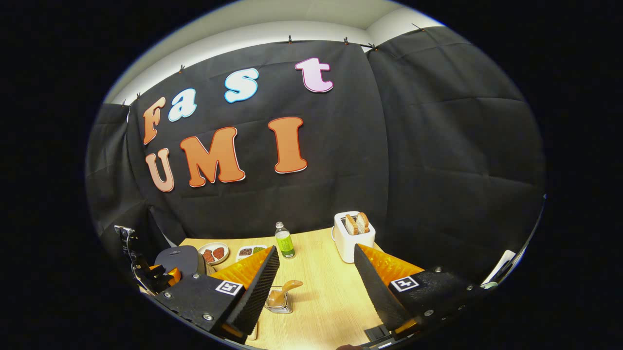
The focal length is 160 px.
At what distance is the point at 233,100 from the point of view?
652 mm

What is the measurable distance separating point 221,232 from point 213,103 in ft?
2.921

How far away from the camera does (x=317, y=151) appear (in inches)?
31.50

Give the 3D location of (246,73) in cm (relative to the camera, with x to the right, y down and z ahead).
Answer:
(-36.7, -67.2, 62.0)

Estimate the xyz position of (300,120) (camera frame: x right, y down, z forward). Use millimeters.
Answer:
(-58, -339, 747)

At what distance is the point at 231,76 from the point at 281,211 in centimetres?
94.7

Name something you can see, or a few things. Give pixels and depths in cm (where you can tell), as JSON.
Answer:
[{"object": "wire chopstick holder", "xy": [279, 302]}, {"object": "white toaster", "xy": [352, 240], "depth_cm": 49.1}, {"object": "green-labelled bottle", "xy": [284, 241], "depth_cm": 59.2}]

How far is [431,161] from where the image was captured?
0.585 m

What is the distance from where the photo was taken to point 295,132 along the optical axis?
759 millimetres

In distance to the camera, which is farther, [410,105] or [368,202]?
[368,202]

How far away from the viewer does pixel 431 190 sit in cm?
60.5

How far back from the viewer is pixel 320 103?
0.741 m

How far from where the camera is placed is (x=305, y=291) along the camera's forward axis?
0.410m

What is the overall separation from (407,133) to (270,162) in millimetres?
758

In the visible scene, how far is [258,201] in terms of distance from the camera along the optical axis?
32.28 inches

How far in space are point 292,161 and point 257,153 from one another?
7.50 inches

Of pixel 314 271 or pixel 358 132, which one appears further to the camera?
pixel 358 132

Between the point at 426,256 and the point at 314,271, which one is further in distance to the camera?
the point at 426,256
